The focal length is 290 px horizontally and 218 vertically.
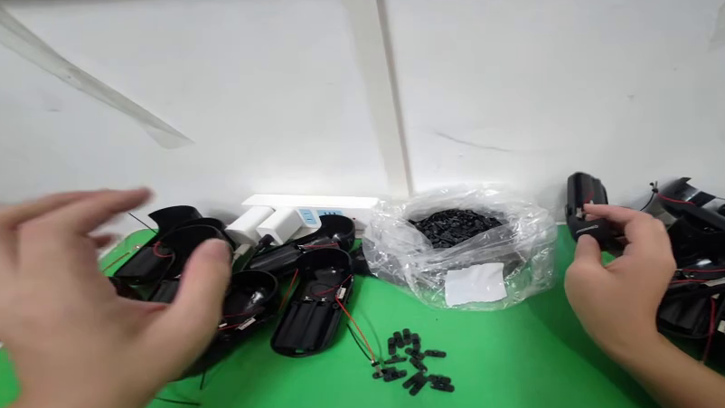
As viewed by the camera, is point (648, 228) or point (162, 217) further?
point (162, 217)

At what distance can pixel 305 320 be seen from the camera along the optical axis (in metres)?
0.280

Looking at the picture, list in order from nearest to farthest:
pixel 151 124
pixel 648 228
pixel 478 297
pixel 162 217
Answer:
pixel 648 228, pixel 478 297, pixel 151 124, pixel 162 217

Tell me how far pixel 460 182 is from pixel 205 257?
11.47 inches

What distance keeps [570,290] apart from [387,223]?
204mm

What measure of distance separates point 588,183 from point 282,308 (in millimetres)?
383

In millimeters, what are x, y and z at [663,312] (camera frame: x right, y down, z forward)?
(278, 131, 190)

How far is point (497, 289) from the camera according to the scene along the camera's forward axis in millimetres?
273

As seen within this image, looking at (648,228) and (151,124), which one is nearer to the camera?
(648,228)

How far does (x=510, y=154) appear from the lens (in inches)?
12.79

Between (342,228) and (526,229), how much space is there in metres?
0.232

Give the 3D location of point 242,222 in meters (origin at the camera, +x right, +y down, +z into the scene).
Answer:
(-0.138, 0.034, 0.394)

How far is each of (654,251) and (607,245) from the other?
0.167 ft

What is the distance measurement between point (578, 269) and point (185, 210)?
47.0 centimetres

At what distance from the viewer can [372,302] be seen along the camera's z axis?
0.303 metres

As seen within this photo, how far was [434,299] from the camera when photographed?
27.8cm

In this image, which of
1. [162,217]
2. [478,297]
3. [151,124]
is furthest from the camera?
[162,217]

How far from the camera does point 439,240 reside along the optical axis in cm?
33.0

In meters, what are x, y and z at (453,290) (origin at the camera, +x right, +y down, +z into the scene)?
(0.096, 0.122, 0.277)

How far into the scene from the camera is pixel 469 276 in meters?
0.278

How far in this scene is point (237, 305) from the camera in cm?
32.4

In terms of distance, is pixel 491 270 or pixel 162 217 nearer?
pixel 491 270

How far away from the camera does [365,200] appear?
39.7 centimetres
